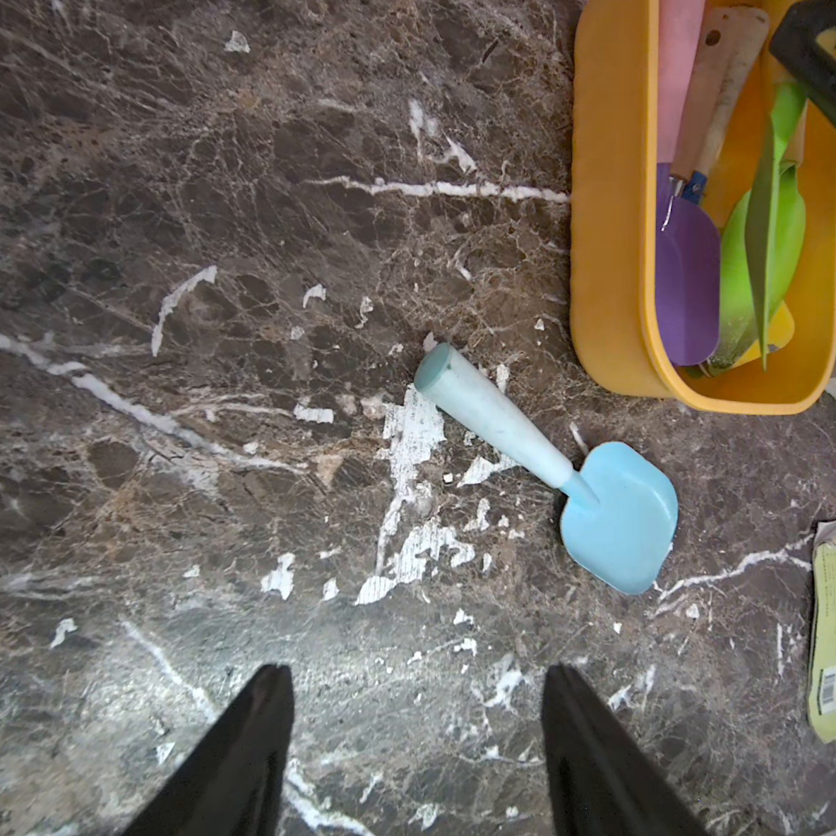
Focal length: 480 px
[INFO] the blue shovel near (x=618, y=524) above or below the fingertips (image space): above
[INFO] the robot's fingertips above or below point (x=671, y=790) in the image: above
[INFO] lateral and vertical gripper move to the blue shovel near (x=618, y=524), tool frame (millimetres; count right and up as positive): 119, -90
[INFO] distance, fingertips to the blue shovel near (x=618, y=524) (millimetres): 221
